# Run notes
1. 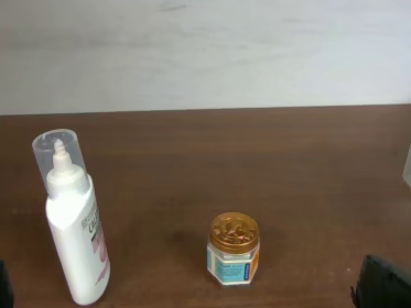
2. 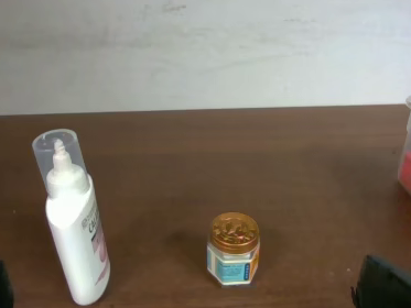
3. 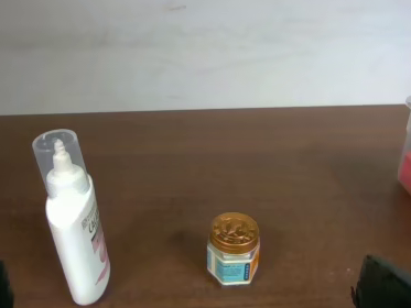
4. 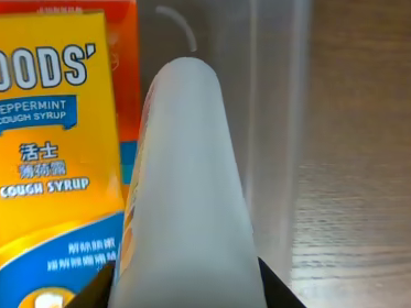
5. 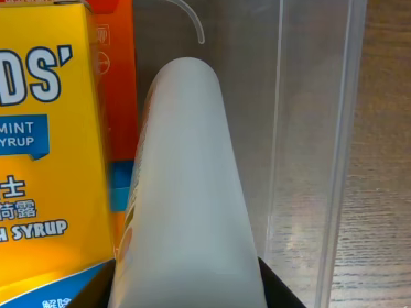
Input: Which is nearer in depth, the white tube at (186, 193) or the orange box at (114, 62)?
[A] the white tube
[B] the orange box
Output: [A]
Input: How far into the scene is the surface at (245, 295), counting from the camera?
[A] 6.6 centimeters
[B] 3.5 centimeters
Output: [A]
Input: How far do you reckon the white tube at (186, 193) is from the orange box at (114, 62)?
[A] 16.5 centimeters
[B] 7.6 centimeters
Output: [B]
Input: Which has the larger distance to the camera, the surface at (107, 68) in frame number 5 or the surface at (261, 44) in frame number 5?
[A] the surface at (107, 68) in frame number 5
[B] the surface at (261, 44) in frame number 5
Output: [B]
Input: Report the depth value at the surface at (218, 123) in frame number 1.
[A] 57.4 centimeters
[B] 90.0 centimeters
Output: [A]
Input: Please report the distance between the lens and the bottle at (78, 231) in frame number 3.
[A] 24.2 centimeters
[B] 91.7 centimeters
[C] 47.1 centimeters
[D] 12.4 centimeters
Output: [A]
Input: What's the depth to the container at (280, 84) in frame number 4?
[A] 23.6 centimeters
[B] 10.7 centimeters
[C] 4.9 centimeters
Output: [A]
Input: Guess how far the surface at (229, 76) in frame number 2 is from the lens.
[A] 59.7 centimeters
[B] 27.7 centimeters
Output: [A]
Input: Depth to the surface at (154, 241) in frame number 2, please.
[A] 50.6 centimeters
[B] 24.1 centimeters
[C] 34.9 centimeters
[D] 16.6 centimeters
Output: [C]
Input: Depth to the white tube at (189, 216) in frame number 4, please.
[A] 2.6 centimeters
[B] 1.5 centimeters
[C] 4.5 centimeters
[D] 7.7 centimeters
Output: [D]
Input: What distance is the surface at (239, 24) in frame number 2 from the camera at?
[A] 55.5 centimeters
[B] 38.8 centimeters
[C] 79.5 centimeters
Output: [A]
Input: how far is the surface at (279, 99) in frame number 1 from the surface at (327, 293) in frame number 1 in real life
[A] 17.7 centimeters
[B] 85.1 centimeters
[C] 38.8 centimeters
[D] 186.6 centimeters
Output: [C]
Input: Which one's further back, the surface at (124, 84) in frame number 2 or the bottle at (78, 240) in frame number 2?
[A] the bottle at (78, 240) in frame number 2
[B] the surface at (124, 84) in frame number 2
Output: [B]
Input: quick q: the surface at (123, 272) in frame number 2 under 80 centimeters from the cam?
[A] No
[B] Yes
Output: [B]
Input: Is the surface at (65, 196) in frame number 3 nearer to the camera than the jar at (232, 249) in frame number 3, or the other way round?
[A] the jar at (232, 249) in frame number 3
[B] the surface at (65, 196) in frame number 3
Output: [B]
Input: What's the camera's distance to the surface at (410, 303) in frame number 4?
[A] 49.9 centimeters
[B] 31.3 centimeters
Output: [B]
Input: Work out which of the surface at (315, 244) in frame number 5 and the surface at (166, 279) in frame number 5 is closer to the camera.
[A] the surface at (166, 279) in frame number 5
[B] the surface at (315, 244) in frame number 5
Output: [A]
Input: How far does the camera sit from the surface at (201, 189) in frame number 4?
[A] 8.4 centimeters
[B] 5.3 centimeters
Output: [A]
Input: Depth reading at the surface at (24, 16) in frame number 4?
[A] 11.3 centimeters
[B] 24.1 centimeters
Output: [A]
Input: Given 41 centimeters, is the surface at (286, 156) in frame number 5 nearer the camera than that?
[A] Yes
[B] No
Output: [A]
